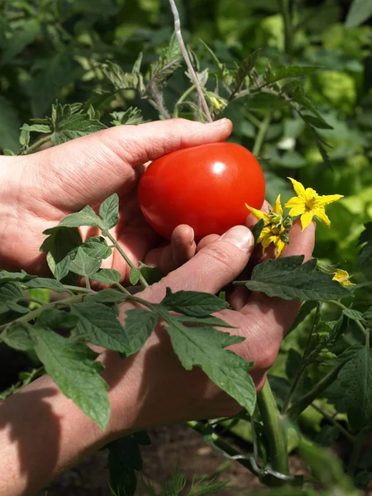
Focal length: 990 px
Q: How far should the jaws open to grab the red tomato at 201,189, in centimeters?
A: 5.4 centimeters.
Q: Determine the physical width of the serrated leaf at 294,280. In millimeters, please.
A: 24 millimeters.
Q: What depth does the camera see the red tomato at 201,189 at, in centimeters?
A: 61.1 centimeters.
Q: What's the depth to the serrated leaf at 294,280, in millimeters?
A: 535 millimeters.
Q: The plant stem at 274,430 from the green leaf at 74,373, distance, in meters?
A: 0.210 meters.
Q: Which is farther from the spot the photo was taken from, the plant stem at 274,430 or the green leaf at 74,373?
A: The plant stem.
